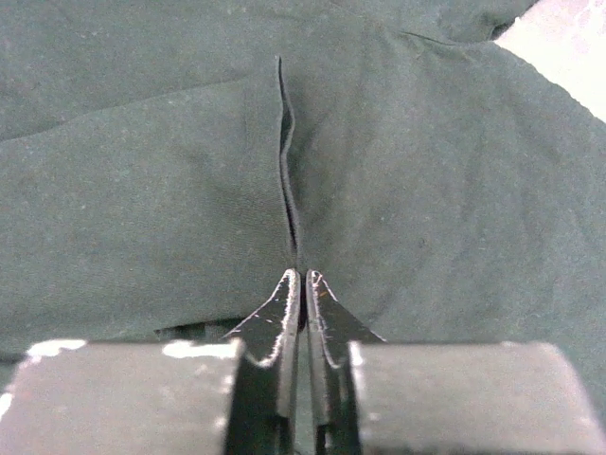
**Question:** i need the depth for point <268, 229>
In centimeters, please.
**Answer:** around 18.5 centimeters

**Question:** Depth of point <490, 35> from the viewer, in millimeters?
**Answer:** around 204 millimeters

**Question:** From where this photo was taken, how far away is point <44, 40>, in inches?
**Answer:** around 7.7 inches

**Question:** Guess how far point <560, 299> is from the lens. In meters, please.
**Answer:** around 0.197 meters

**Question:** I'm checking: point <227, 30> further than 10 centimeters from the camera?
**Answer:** yes

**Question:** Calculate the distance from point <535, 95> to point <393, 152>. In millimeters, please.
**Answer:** around 88 millimeters

